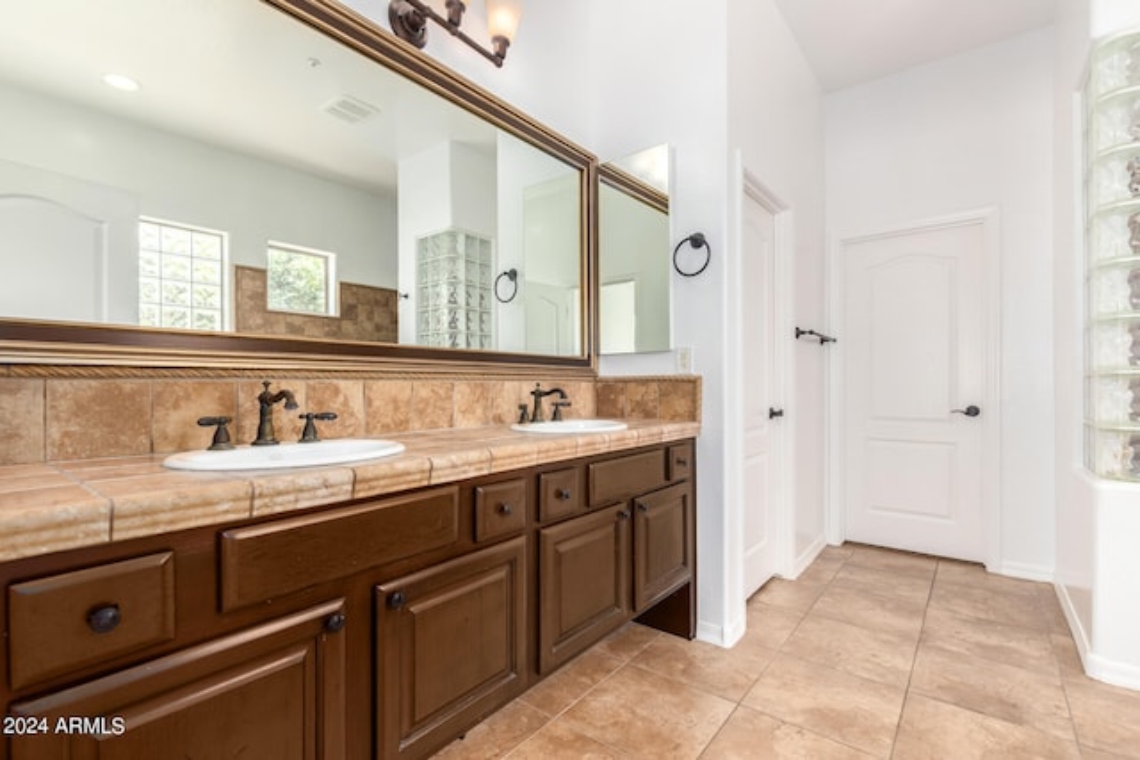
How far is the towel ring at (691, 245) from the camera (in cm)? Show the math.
Edge pixels: (692, 232), (692, 278)
Real size: about 19.0 cm
Apparent size = 278 - 232 = 46 px
Focal length: about 530 px
Distance from the camera = focal length * real size / apparent size = 530 * 19.0 / 46 = 218.9 cm
